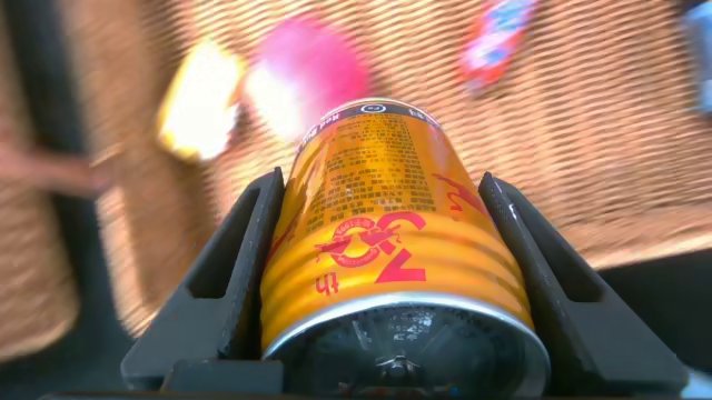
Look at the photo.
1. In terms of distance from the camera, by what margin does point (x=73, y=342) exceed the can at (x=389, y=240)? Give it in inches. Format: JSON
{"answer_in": 8}
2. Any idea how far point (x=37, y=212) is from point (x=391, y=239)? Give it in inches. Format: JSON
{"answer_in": 12}
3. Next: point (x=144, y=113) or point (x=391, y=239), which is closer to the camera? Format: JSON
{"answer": "point (x=391, y=239)"}
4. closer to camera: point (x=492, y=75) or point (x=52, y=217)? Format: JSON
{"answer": "point (x=492, y=75)"}
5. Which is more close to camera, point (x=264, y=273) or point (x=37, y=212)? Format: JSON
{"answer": "point (x=264, y=273)"}
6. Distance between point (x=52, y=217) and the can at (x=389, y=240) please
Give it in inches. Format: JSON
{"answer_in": 12}
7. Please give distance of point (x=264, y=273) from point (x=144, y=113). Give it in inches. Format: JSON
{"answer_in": 7}
